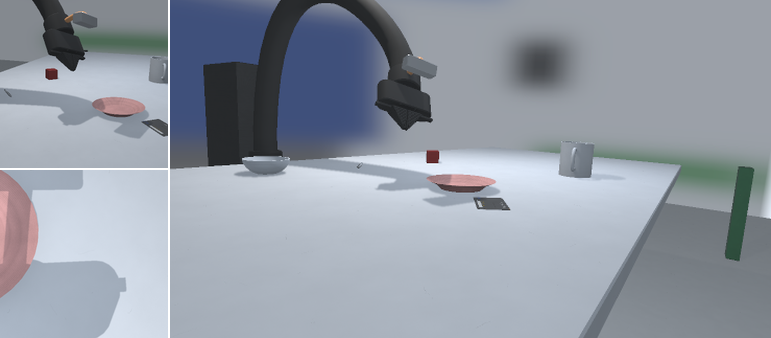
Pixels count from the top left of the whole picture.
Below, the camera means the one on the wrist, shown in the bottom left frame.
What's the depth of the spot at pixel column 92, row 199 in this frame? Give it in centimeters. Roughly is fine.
25
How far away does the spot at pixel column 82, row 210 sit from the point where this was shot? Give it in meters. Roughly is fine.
0.25
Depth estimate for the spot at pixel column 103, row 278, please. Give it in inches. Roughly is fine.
9
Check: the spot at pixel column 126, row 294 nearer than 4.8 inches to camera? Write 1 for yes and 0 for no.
0
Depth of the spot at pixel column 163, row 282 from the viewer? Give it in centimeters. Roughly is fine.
25
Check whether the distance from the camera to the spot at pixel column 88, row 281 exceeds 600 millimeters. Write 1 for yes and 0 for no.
0
